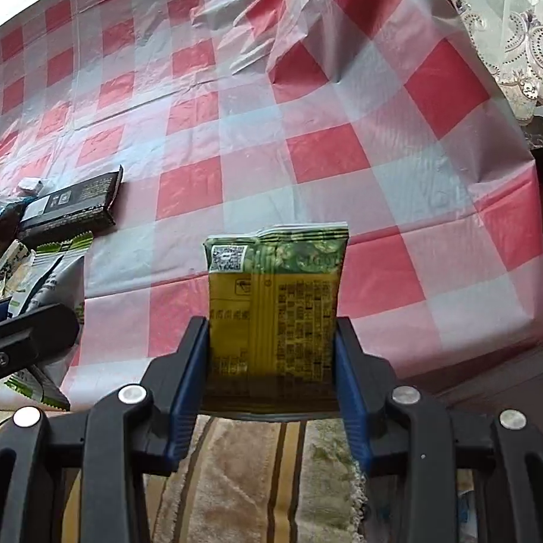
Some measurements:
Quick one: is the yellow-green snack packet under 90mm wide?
Yes
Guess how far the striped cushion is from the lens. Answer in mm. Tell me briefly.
The estimated depth of the striped cushion from the camera is 115mm.
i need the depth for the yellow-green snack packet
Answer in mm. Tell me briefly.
The yellow-green snack packet has a depth from the camera of 113mm.
